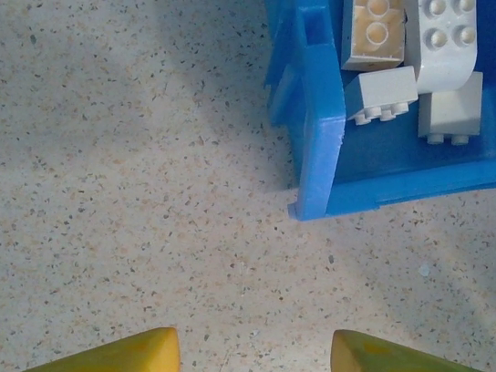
the white bricks near 414,55 lateral side vs the fingertips: Right.
fingertips to the tray near 318,137: 0.8 in right, 1.7 in up, 2.2 in forward.
Image-frame vertical shift to point the gripper at the white bricks near 414,55: Up.
